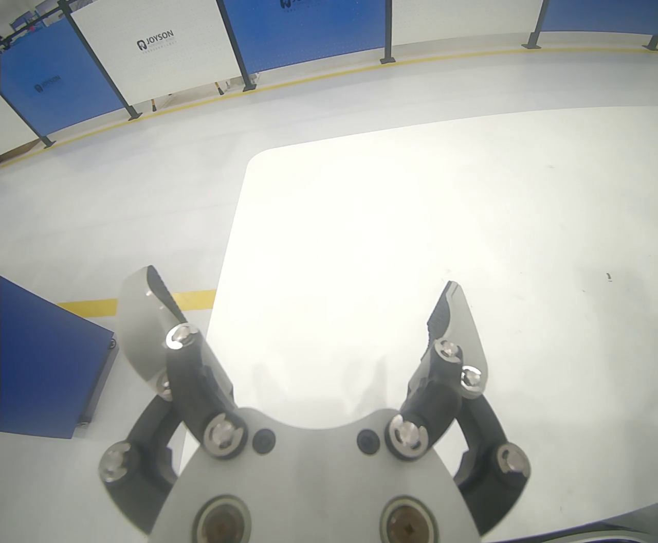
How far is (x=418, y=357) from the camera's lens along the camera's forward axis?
0.819ft

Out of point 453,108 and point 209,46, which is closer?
point 453,108

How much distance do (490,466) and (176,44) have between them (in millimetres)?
3604

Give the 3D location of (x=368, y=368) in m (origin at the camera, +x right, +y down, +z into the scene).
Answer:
(0.050, 0.100, 0.251)

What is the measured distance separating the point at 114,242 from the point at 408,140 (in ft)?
5.982

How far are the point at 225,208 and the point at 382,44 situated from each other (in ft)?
7.907

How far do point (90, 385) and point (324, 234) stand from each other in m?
1.158

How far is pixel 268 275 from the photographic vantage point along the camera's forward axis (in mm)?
339

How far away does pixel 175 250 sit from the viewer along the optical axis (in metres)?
1.373

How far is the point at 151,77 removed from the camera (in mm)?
2638

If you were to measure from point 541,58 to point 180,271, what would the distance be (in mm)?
3546

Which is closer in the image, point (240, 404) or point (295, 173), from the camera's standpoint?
point (240, 404)

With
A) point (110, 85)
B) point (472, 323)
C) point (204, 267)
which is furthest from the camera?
point (110, 85)

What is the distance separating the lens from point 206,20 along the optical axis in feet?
7.019

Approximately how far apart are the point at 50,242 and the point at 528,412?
2.605m

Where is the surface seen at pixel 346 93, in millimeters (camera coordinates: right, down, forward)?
(242, -1622, 2203)

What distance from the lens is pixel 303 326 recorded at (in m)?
0.289

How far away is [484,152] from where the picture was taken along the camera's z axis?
412mm

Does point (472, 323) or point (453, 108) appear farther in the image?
point (453, 108)

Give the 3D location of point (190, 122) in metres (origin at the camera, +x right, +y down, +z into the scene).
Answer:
(-1.314, -1.514, 2.437)

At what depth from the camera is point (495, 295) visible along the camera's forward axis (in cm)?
27.2

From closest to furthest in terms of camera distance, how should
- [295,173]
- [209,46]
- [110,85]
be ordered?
[295,173] < [209,46] < [110,85]

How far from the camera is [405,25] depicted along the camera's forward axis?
2.164 m
